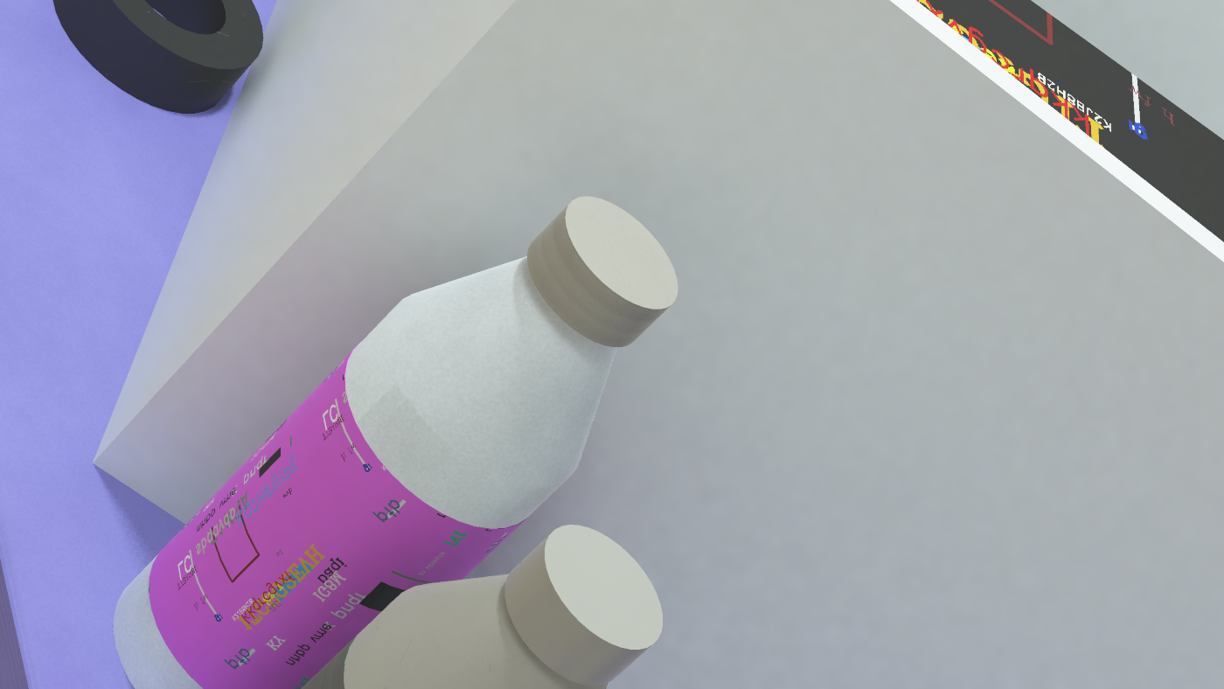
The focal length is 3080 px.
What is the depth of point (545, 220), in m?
0.68
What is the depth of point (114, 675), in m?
0.69
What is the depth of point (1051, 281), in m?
0.68
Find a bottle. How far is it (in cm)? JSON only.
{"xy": [399, 462], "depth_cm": 64.7}
